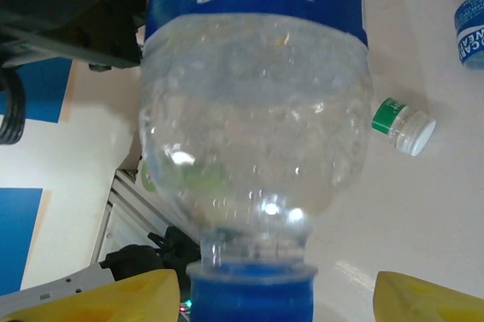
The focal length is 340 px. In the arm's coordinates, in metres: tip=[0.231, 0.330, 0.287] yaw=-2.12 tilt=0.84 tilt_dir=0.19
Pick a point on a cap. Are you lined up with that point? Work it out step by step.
Cap: at (250, 320)
Where the gripper would land, going straight down: (452, 230)
Error right in the image ≈ 0.003 m
Error up in the image ≈ -0.005 m
Image right, in the arm's axes = (cos(yaw), sin(yaw)) = (cos(-2.12), sin(-2.12)) = (-0.522, -0.853)
Image up, in the arm's axes = (-sin(yaw), cos(yaw)) = (0.853, -0.522)
Move = error right × image right + error up × image up = 0.003 × (-0.522, -0.853) + (-0.005) × (0.853, -0.522) = (-0.006, 0.000) m
Goal = tip + move = (0.231, 0.330) + (-0.006, 0.000) = (0.225, 0.330) m
Length of the move = √((-0.006)² + 0.000²) = 0.006 m
Lined up (within 0.02 m)? 0.006 < 0.02, so yes
